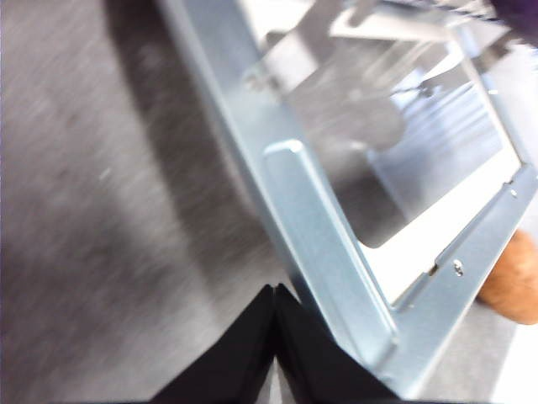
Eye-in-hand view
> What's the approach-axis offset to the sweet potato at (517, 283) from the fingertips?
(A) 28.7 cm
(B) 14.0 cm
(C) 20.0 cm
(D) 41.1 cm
B
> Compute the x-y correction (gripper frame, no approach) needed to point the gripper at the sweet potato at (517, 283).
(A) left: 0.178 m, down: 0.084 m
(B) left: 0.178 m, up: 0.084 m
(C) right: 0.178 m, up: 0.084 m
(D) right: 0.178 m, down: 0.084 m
D
